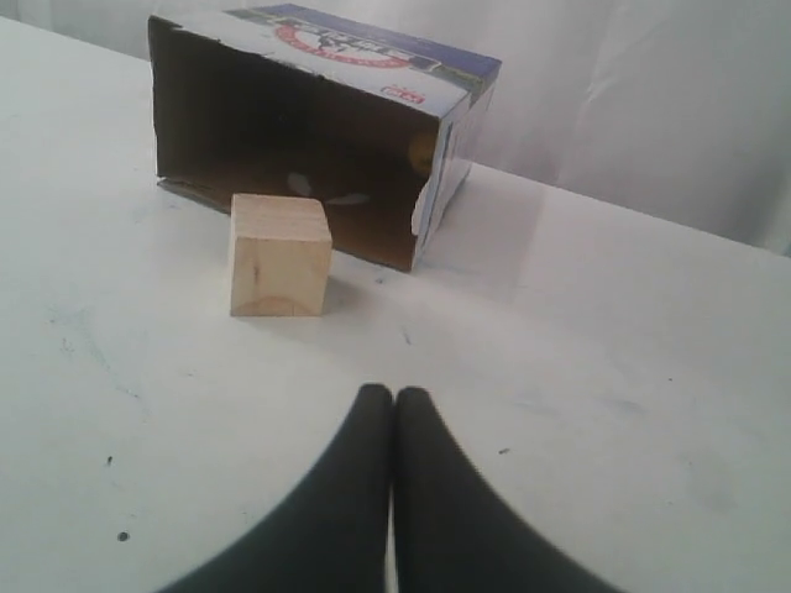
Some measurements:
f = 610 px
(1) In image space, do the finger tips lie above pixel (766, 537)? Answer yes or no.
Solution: Yes.
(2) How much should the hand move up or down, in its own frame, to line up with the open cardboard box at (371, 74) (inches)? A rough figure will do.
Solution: Move the gripper 2 inches up.
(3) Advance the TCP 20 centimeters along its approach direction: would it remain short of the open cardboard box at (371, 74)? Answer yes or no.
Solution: Yes
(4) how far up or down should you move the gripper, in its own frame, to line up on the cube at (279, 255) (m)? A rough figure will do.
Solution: You'd move 0.05 meters down.
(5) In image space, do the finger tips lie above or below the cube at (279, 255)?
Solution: In the shot, the finger tips are below the cube at (279, 255).
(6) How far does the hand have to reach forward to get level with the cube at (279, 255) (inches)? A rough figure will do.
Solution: 10 inches more.
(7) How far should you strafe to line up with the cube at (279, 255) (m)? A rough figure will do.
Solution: It comes to 0.07 meters to the left.
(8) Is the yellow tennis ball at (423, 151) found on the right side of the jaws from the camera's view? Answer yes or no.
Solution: Yes
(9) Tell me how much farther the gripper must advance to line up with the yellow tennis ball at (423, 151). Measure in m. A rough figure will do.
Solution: Approximately 0.33 meters.
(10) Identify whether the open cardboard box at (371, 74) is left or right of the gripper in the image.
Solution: Looks like left.
